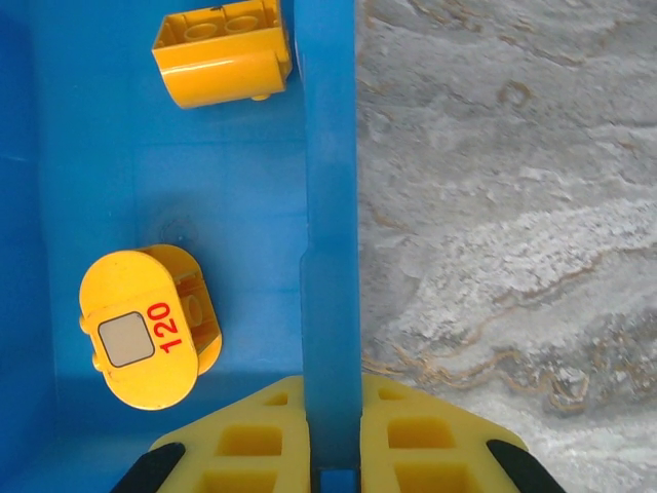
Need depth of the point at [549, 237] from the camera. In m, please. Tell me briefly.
Somewhere near 0.183 metres.
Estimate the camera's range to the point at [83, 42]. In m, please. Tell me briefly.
Roughly 0.178 metres from the viewpoint.
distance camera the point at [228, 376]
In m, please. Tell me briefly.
Maybe 0.187 metres.
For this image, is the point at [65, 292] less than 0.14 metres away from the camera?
No.
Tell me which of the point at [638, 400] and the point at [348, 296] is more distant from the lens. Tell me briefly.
The point at [638, 400].
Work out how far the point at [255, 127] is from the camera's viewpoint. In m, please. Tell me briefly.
Maybe 0.180 metres.
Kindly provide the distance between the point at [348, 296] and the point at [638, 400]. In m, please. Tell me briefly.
I get 0.191 metres.
